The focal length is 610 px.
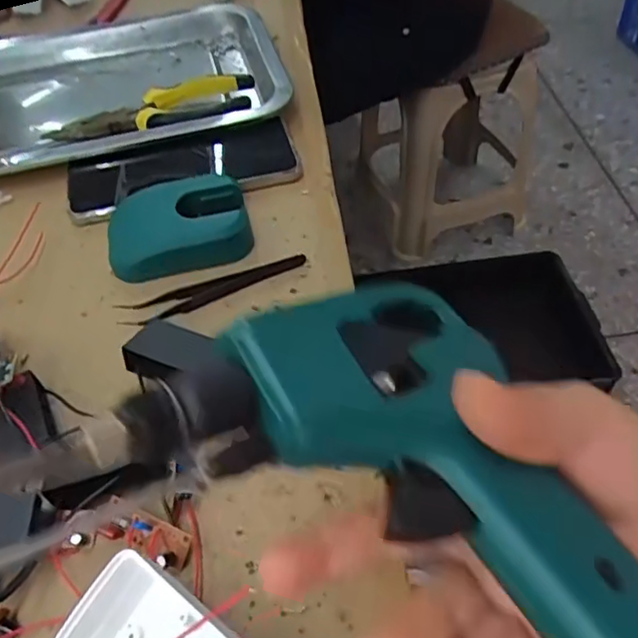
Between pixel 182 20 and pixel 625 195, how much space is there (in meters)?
1.418

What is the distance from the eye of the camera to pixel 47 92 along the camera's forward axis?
1.877ft

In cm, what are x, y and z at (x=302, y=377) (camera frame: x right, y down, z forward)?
(-0.5, 1.7, 18.1)

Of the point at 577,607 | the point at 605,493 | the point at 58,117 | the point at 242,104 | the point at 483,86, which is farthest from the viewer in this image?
the point at 483,86

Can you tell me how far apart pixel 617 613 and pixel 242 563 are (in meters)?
0.155

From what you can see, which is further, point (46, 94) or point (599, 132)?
point (599, 132)

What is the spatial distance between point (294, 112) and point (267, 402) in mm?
371

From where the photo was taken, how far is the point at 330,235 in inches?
15.96

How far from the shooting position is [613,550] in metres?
0.181

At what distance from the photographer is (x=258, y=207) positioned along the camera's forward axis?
424 millimetres

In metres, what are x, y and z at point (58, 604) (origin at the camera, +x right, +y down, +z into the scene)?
(-0.112, 0.123, 0.265)

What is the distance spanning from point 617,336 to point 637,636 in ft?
4.181

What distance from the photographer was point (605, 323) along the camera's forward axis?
1.329m

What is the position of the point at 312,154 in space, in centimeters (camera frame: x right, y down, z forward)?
(-0.5, -12.3, 46.0)

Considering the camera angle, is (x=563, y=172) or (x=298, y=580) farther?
(x=563, y=172)

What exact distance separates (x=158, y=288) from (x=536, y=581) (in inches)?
10.86

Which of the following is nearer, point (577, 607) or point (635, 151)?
point (577, 607)

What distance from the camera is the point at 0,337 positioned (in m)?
0.360

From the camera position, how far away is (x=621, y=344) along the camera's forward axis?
1305 millimetres

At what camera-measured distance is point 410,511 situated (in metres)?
0.179

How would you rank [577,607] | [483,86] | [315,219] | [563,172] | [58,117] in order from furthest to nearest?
[563,172] → [483,86] → [58,117] → [315,219] → [577,607]

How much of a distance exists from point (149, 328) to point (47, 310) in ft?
0.271

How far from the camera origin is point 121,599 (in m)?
0.254
